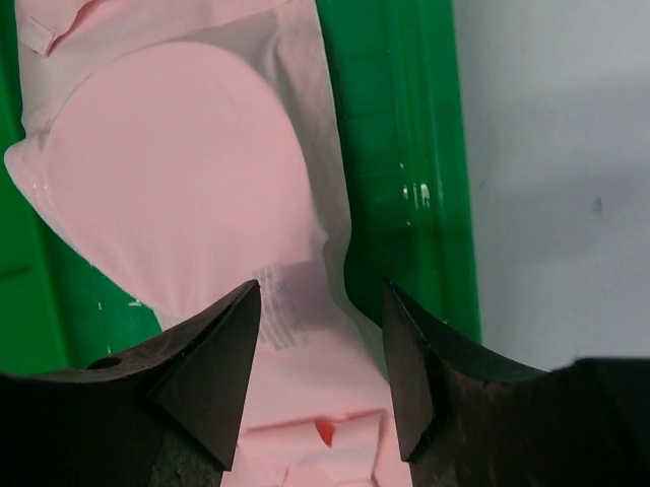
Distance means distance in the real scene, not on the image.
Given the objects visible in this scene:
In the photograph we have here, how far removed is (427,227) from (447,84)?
6.8 cm

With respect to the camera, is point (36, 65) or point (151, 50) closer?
point (151, 50)

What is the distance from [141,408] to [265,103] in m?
0.131

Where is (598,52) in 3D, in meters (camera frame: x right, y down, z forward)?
(0.117, -0.084, 0.174)

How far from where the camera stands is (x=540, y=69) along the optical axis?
0.179 m

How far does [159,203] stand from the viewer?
0.564 ft

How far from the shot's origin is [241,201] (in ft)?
0.536

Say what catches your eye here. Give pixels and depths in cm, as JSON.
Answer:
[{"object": "green tray", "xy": [406, 152], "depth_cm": 18.9}]

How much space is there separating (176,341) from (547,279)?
0.174 meters

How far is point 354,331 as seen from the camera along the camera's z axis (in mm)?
164

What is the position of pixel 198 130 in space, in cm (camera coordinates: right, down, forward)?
(-5.6, -4.7, 16.7)

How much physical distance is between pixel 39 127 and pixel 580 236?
0.907 feet

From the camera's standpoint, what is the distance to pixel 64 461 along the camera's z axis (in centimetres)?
4.8

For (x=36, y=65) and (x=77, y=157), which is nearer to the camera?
(x=77, y=157)

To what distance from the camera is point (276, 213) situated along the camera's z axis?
6.30 inches

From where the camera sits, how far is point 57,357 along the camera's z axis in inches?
8.97

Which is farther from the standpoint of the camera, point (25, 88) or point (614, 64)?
point (25, 88)

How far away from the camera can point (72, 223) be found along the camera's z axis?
0.596 ft
